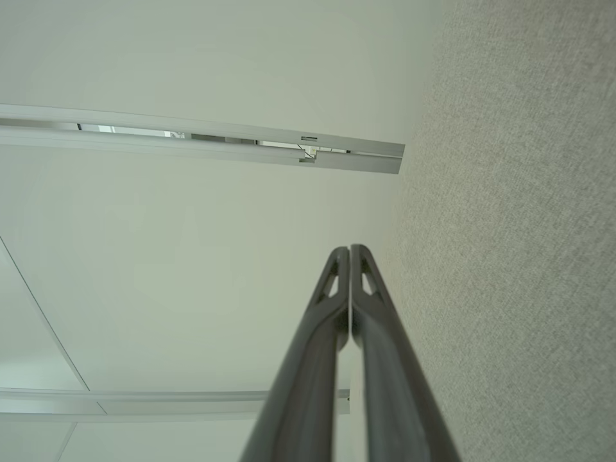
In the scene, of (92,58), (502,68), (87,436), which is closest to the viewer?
(502,68)

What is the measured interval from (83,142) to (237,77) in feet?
1.219

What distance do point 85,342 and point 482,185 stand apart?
4.190ft

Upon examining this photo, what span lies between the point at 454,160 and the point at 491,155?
0.175 ft

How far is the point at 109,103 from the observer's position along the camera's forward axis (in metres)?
0.681

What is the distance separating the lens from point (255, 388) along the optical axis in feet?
4.047

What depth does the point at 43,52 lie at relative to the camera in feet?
2.061

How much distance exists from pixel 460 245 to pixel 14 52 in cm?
86.3

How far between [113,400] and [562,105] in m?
1.557

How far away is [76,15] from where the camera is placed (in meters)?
0.593

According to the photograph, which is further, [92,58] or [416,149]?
[92,58]

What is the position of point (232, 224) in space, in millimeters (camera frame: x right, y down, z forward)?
(-191, -15, 838)

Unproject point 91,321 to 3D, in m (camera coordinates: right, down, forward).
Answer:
(-0.669, 0.282, 1.035)

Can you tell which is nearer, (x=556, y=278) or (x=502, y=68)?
(x=556, y=278)

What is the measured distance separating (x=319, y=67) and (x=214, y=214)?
1.402ft

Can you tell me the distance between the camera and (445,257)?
10.67 inches

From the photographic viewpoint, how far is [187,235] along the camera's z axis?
0.856m

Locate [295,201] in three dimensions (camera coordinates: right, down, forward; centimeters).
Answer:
(-2.9, -7.2, 79.7)

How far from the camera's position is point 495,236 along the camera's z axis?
0.204 m

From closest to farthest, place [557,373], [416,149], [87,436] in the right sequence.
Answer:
[557,373] < [416,149] < [87,436]

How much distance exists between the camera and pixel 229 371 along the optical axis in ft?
3.850

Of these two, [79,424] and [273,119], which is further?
[79,424]

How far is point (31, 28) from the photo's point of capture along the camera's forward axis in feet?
1.983
